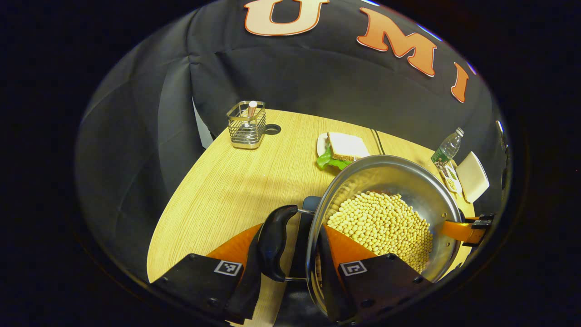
The distance of the spot at x=361, y=167 from the steel pot at x=390, y=177 is about 3.1 inches.
The distance of the spot at x=349, y=202 from the spot at x=331, y=241 is about 4.0 inches.
The distance of the spot at x=375, y=236 from the spot at x=354, y=116 is about 20.3 inches.
